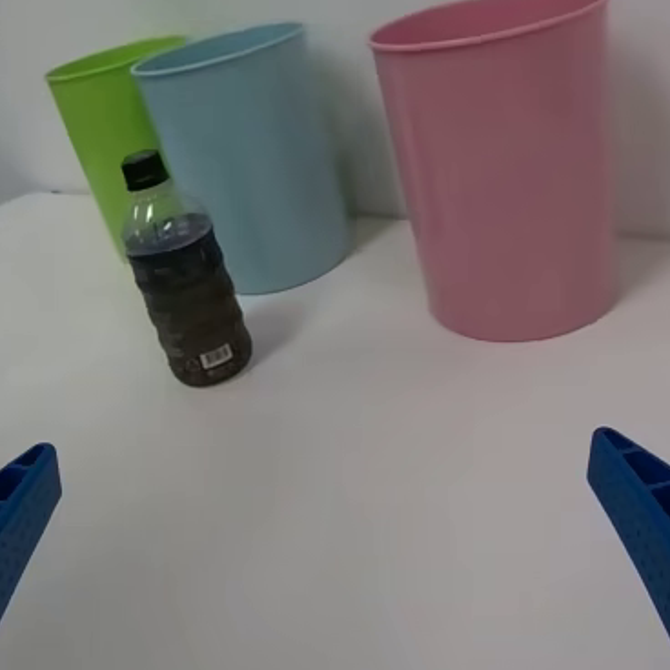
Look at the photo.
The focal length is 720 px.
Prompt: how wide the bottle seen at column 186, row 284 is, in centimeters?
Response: Around 6.5 centimeters.

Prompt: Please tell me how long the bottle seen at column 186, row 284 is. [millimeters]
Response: Around 184 millimeters.

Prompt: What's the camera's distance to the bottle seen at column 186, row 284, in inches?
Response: Around 20.5 inches.

